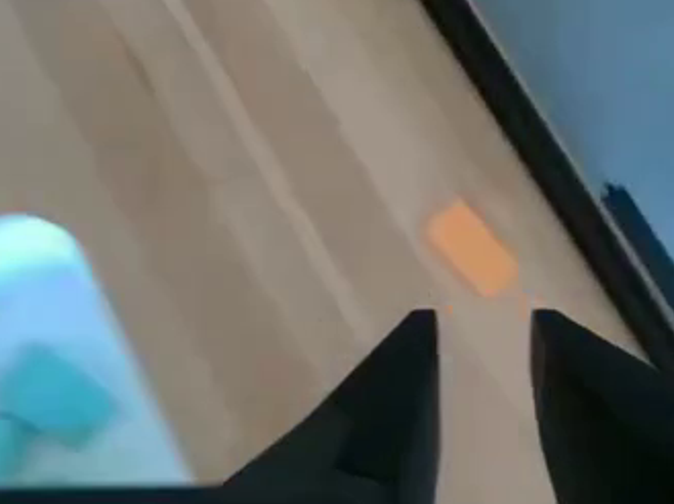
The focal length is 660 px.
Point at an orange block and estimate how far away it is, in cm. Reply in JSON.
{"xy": [464, 240], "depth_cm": 43.6}
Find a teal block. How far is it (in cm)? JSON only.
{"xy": [48, 394], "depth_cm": 34.2}
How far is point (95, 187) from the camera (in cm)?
39.1
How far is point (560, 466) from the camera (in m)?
0.09
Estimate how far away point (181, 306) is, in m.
0.39
